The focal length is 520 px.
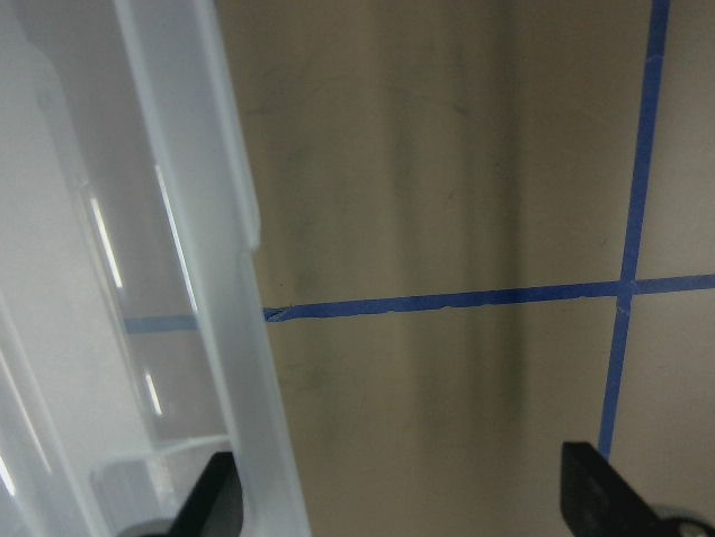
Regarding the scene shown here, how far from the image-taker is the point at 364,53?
0.274m

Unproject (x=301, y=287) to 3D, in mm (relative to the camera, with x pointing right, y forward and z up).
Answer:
(-34, 316, -12)

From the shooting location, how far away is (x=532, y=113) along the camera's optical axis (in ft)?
0.951

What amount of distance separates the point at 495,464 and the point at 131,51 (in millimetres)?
346

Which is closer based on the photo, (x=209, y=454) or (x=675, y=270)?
(x=675, y=270)

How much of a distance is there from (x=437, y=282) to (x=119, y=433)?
8.94 inches

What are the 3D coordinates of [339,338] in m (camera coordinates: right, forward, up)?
(-0.011, 0.330, -0.044)

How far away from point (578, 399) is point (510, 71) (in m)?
0.221

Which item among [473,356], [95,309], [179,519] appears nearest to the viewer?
[179,519]

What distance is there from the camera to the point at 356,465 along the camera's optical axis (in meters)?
0.364

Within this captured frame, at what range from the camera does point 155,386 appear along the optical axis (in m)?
0.332

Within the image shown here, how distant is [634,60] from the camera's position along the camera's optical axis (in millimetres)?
284

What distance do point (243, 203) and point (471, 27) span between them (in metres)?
0.154

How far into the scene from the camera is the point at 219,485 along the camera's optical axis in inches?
4.89

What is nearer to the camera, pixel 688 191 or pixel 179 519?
pixel 179 519

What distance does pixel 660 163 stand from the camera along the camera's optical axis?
304mm

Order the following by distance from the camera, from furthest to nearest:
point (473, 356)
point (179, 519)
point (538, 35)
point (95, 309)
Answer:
point (473, 356)
point (95, 309)
point (538, 35)
point (179, 519)

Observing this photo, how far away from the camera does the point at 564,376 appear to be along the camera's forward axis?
35.1cm

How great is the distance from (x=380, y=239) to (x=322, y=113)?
3.09 inches

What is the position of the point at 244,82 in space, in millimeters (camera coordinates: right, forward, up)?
(-59, 275, 97)

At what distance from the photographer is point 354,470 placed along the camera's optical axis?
14.39 inches

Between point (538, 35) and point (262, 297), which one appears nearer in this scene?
point (538, 35)

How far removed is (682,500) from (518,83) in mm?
341
